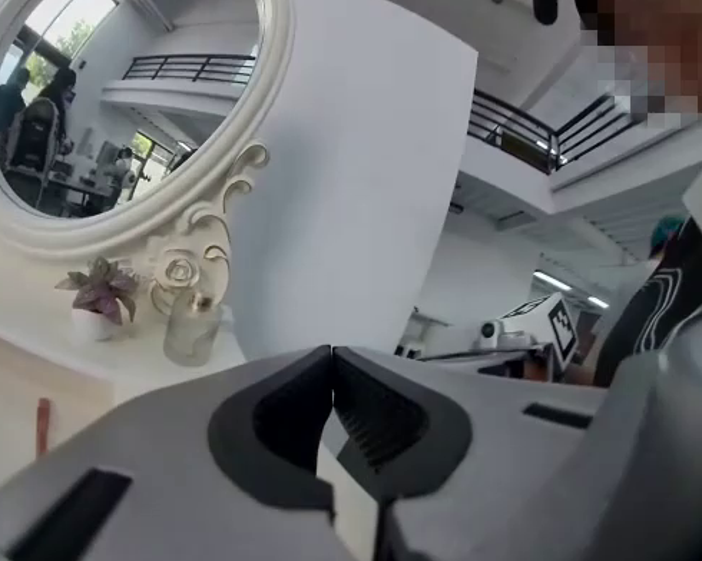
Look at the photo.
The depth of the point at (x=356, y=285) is 0.6 m.
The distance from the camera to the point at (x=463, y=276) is 3.6 m.
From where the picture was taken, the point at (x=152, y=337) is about 0.2 m away.
